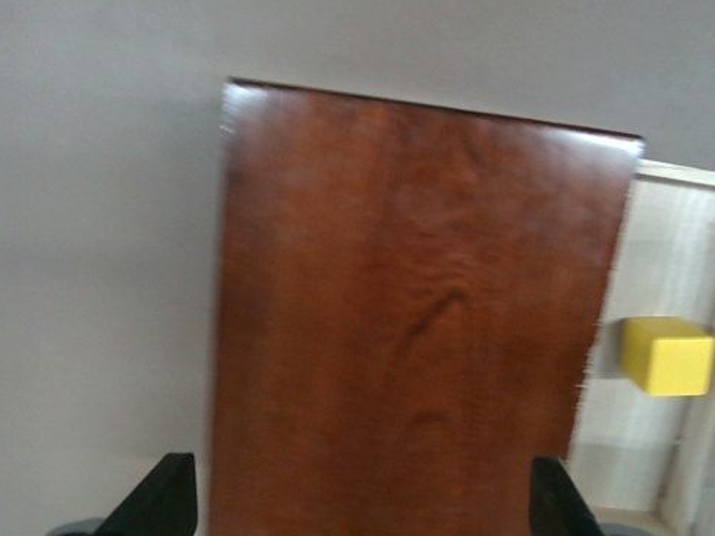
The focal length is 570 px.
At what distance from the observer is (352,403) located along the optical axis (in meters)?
0.392

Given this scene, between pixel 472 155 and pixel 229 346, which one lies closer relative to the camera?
pixel 472 155

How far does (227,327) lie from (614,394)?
340 mm

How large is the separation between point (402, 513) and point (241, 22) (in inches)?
17.90

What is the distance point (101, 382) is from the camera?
0.637 metres

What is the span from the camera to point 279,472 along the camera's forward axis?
1.337ft

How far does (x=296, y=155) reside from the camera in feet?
1.169

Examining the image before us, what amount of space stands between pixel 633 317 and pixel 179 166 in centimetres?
45.2

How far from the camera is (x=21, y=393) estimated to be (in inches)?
25.40

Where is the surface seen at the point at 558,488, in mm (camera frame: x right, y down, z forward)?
(47, 52, 129)

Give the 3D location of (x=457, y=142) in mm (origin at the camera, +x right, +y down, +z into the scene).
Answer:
(62, -77, 348)

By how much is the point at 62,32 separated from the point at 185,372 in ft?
1.170

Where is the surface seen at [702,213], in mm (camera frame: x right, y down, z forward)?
(286, -46, 449)

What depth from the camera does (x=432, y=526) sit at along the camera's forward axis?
0.411m

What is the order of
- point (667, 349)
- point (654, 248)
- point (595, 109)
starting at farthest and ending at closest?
point (595, 109) → point (654, 248) → point (667, 349)

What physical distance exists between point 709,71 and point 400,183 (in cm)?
38.5

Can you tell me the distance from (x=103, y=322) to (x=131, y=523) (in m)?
0.550

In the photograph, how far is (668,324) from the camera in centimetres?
45.0

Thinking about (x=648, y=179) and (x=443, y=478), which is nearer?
(x=443, y=478)

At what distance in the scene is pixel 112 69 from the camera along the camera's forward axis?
0.561 metres

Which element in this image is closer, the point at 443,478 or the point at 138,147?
the point at 443,478

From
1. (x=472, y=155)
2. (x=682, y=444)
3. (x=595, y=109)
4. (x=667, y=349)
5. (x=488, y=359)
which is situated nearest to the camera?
(x=472, y=155)

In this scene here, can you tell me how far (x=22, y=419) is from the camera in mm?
652
